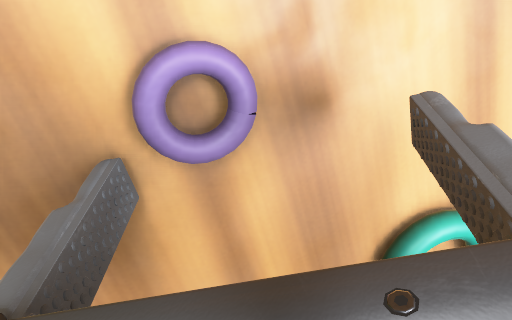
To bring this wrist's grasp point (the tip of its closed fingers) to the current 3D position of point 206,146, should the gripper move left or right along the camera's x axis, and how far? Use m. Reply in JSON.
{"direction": "left", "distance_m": 0.022}

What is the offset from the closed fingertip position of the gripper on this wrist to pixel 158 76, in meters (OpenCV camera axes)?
(-0.037, -0.025, -0.013)

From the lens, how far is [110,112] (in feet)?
0.496

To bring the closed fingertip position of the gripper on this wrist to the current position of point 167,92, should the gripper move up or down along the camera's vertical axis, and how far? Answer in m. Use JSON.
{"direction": "up", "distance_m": 0.021}

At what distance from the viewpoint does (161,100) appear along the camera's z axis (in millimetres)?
145

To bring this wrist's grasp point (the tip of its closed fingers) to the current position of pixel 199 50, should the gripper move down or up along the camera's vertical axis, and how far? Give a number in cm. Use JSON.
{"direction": "up", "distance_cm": 3.5}

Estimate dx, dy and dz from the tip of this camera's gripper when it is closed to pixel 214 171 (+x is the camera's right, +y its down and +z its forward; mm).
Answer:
(-21, 9, 21)

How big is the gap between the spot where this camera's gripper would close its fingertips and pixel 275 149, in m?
0.025

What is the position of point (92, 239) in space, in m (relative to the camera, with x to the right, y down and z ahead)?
(-0.050, 0.024, 0.124)

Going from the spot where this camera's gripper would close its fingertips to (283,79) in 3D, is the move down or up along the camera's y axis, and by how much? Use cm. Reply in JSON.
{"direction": "up", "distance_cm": 2.9}

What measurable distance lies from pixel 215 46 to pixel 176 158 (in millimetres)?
44

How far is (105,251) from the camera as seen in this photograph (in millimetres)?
131

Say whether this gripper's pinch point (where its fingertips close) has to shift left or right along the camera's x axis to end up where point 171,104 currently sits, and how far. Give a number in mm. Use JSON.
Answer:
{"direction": "left", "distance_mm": 36}

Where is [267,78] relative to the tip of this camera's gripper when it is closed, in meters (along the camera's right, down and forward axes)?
(0.002, -0.029, 0.011)

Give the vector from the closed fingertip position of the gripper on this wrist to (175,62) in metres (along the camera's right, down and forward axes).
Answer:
(-0.031, -0.030, -0.013)

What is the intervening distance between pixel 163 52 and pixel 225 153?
45 mm

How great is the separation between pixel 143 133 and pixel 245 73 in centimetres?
4.4

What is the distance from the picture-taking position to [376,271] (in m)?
0.062

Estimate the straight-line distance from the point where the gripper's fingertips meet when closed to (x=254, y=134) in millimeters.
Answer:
21

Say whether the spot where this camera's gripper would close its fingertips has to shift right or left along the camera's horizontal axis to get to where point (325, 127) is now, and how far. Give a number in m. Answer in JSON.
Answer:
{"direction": "right", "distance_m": 0.028}
